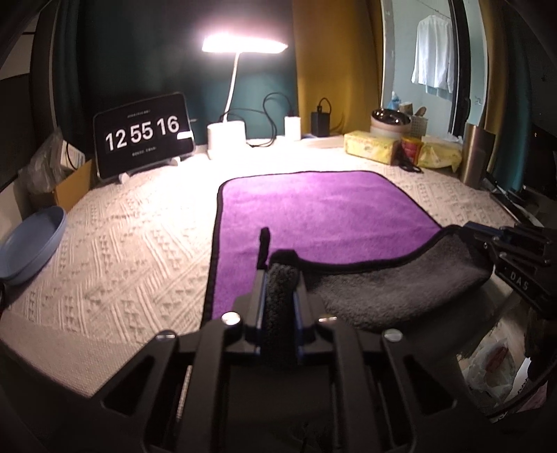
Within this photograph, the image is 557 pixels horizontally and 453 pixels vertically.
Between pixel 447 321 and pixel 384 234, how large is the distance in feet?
0.429

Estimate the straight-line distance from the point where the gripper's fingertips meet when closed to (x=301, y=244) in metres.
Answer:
0.095

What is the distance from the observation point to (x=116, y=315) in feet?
0.462

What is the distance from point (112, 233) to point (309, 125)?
1.852 ft

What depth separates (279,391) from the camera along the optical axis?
4.19 inches

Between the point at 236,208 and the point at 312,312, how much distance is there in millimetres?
215

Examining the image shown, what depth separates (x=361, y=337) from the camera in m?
0.070

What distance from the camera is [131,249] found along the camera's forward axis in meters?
0.214

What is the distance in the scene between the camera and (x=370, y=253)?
205 millimetres

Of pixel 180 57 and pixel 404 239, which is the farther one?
pixel 180 57

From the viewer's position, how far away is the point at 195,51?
1.239ft

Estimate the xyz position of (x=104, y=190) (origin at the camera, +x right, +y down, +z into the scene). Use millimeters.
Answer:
(-385, -76, 355)

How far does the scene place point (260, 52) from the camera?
409 mm

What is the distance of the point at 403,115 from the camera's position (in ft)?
1.593

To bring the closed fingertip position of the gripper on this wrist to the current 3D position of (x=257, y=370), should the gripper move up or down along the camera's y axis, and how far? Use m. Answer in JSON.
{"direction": "down", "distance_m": 0.061}

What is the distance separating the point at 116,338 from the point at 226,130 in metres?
0.472

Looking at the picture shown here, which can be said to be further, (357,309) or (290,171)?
(290,171)

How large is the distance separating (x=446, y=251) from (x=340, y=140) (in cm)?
44.9

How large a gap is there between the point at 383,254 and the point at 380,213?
0.277 ft

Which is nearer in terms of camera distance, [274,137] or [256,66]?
[256,66]

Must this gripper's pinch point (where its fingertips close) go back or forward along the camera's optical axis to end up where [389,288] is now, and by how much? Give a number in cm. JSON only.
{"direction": "forward", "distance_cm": 2.1}

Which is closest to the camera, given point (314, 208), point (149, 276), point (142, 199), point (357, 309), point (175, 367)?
point (175, 367)

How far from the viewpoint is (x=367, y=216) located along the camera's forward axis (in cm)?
26.1

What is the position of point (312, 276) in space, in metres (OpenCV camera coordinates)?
(0.025, 0.037, 0.149)

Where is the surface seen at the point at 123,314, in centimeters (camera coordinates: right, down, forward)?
(-14.0, 8.2, 14.4)

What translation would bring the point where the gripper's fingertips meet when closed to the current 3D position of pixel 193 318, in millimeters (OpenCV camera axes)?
(-68, 42, 21)

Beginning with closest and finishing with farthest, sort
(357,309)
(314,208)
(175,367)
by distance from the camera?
(175,367) < (357,309) < (314,208)
